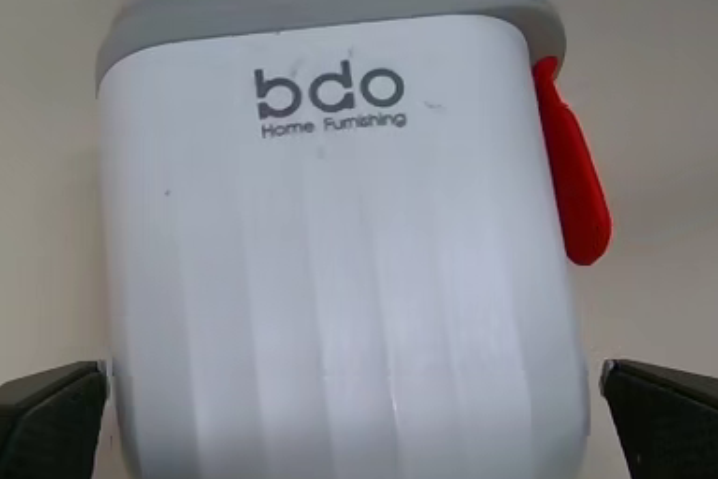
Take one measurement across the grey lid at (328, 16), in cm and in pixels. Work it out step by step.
Actual size ≈ 6.5 cm
Opposite edges: (114, 25), (553, 8)
Size in the image = √((553 - 114)² + (25 - 8)²) = 439 px
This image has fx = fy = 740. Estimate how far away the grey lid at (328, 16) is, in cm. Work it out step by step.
Distance = focal length · actual size / size in the image = 740 · 6.5 / 439 = 11.0 cm
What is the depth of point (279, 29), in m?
0.102
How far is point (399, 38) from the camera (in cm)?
10.2
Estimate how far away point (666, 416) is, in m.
0.083
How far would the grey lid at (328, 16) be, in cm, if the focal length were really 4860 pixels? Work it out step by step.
Distance = focal length · actual size / size in the image = 4860 · 6.5 / 439 = 72.0 cm
